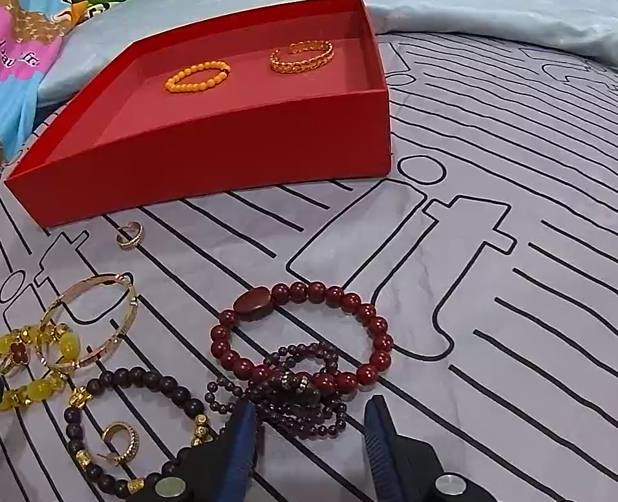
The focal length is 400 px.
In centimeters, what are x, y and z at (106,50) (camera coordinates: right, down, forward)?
(-24.4, -25.6, 40.3)

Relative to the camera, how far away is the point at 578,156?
0.660 feet

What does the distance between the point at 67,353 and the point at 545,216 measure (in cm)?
24.4

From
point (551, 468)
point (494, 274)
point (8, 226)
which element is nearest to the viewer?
point (551, 468)

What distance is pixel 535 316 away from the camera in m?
0.141

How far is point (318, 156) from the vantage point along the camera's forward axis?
198 mm

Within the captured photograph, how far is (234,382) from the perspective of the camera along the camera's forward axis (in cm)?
14.7

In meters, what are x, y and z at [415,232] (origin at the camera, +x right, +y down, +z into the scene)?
(0.049, -0.009, 0.180)

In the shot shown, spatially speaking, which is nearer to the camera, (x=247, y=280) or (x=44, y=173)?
(x=247, y=280)

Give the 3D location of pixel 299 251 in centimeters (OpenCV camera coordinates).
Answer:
(-0.4, 0.0, 18.4)

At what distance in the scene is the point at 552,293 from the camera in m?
0.146

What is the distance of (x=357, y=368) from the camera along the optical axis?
5.61 inches

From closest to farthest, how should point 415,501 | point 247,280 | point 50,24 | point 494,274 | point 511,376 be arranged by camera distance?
point 415,501, point 511,376, point 494,274, point 247,280, point 50,24

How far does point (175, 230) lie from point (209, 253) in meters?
0.031

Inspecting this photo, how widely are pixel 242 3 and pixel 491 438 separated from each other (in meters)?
0.506

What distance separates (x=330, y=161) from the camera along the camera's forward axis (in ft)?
0.659

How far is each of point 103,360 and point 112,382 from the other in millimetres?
17

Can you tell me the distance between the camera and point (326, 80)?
29.8cm

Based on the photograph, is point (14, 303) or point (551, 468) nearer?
point (551, 468)

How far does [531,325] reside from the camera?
13.9 centimetres

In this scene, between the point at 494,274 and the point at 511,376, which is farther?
the point at 494,274

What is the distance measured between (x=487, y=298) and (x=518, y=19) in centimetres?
33.4

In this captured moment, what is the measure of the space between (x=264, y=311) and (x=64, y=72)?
46.8 cm
